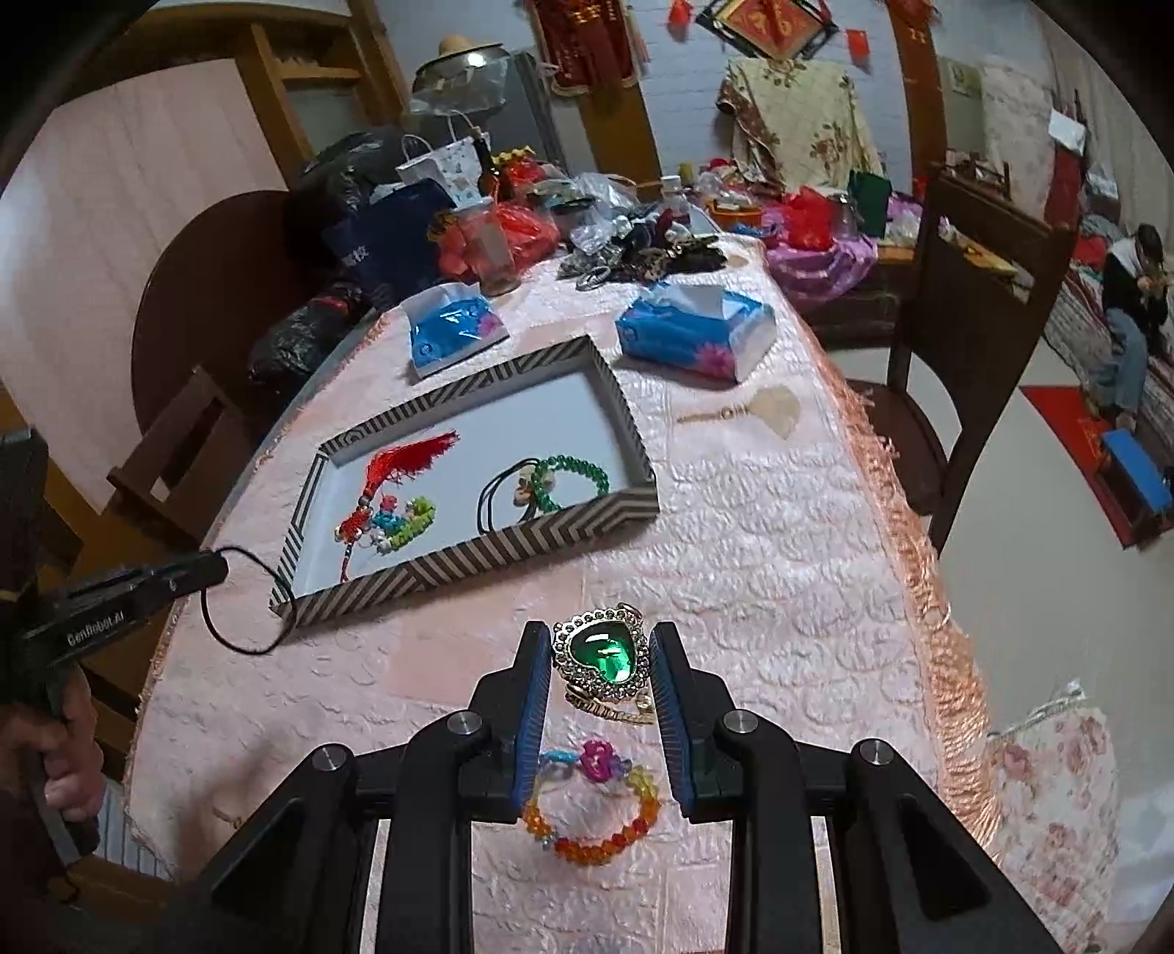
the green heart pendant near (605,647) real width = 18 millimetres
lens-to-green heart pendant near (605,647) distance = 126 millimetres
